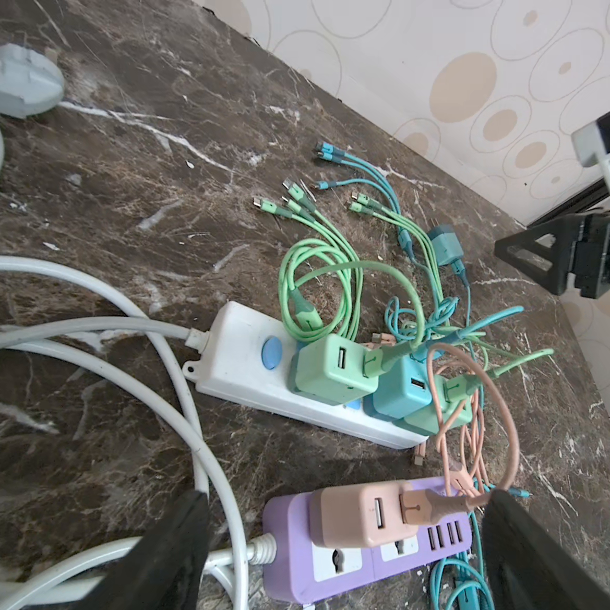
Which way — left or right — should the gripper slide to avoid the white power strip?
A. right
B. left
A

Someone wants to drag the white power strip to the plug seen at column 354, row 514. Do they drag it right or left in the picture?
A. right
B. left
A

Up or down: where is the plug in the image relative to the white power strip?
A. up
B. down
B

